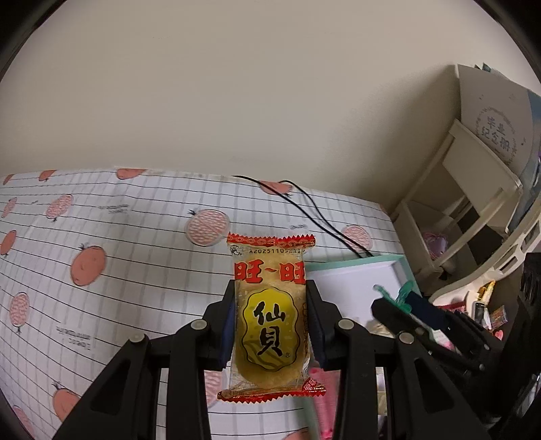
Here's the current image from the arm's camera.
The camera sees the cloth at <101, 219> at a depth of 25 cm.
The range from the camera to pixel <323, 254> is 31 cm.
Of pixel <214, 254> and pixel <340, 207>, the one nearer the lens is pixel <214, 254>.
Going straight from the cloth at <101, 219> to pixel <409, 200> covers 66 cm.
As far as I can tell, pixel <225, 238> is 29 cm from the camera.
The camera is separated from pixel <409, 200> by 45 cm.
